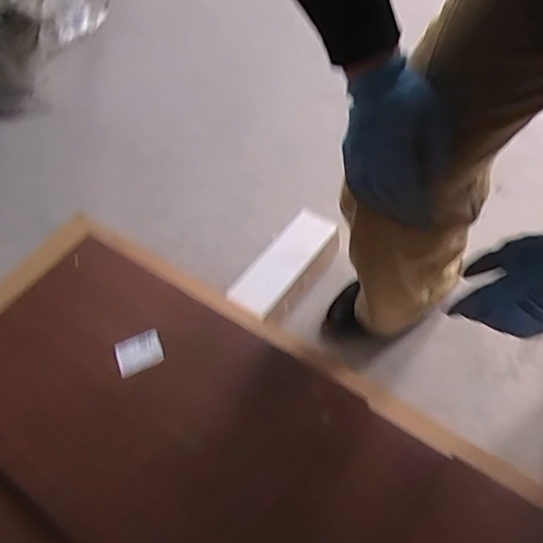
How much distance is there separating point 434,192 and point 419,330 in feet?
1.380

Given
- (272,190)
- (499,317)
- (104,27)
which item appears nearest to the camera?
(499,317)

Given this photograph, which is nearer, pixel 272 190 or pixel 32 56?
pixel 272 190

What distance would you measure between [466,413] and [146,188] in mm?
816

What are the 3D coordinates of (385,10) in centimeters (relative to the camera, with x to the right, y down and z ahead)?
(10.2, -23.5, 44.4)

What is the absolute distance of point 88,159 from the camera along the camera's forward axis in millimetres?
1321

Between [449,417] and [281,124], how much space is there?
2.923 feet

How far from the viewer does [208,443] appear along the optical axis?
2.184 ft

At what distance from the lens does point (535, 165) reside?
3.830 feet

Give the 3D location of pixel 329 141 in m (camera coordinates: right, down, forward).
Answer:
(0.161, -0.359, 1.369)

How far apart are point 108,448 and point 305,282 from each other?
449 millimetres

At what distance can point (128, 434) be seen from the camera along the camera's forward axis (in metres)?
0.639

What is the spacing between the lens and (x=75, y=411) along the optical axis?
60.8 centimetres

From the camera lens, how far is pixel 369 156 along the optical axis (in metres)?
0.474

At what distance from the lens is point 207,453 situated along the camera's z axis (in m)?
0.666

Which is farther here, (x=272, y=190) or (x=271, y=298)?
(x=272, y=190)

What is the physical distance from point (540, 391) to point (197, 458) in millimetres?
554

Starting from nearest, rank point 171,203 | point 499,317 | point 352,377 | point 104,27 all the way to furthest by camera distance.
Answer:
point 499,317 → point 352,377 → point 171,203 → point 104,27

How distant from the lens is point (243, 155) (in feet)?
4.374

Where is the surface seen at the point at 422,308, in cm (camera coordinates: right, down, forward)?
(24.7, 6.0, 81.3)

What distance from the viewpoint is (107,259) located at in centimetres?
87.2

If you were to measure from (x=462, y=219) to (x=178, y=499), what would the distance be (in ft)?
1.654

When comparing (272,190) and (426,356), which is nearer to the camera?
(426,356)
